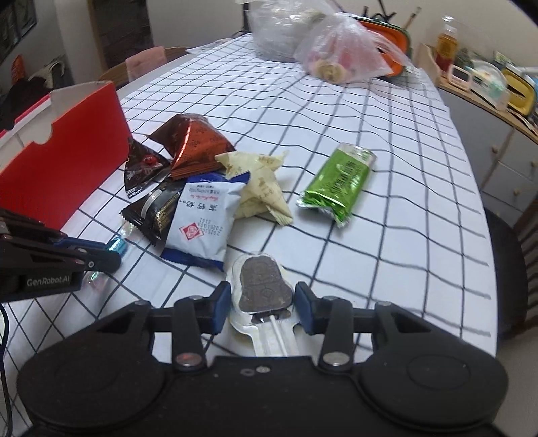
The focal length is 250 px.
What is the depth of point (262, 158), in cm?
20.8
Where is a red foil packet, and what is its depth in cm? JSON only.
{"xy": [189, 138], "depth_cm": 22.8}
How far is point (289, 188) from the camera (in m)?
0.248
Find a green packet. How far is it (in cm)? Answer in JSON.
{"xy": [333, 192], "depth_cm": 21.7}
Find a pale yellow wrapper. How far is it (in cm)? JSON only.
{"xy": [262, 195], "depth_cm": 20.1}
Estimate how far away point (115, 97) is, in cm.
23.6
